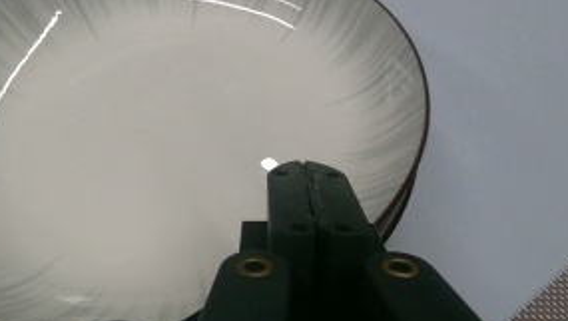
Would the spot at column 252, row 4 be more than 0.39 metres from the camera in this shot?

nope

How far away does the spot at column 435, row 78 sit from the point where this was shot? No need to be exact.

around 22 centimetres

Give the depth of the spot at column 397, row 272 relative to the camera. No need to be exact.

around 7 centimetres

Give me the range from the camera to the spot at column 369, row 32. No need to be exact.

around 18 centimetres

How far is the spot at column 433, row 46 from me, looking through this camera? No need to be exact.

around 24 centimetres

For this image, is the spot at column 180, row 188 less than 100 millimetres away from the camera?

nope

